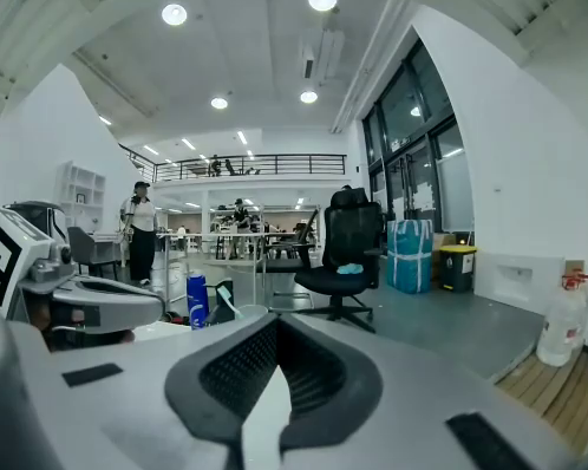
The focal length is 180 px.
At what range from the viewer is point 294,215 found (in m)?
7.154

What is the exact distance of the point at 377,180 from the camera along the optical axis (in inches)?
188.40

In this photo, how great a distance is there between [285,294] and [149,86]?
6.987m

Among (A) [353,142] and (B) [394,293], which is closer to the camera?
(B) [394,293]

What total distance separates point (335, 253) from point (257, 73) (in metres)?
5.553

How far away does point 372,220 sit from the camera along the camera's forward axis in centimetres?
138.2

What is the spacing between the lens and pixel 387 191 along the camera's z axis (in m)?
4.088

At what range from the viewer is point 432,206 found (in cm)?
277.9

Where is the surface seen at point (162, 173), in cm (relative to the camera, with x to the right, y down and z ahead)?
(-509.7, -236.7, 566.2)

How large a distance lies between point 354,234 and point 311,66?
4169mm

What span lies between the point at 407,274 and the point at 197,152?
25.920ft

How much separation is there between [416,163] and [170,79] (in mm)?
6925

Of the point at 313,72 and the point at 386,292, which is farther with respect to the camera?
the point at 313,72

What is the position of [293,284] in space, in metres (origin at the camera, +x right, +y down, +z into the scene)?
(-0.005, 0.717, 2.569)

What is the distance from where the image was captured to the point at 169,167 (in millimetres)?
5754

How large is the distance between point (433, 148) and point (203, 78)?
6.139 meters

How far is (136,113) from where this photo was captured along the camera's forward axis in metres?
4.339

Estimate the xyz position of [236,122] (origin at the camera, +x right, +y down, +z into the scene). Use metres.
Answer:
(-1.979, -3.947, 5.372)

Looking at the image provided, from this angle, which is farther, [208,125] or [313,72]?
[208,125]

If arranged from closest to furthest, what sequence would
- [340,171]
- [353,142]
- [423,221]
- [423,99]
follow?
1. [423,221]
2. [423,99]
3. [353,142]
4. [340,171]

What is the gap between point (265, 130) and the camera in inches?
230.18

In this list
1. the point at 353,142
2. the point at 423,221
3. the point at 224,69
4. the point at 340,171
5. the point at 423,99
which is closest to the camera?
the point at 423,221

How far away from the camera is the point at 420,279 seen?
1865 millimetres
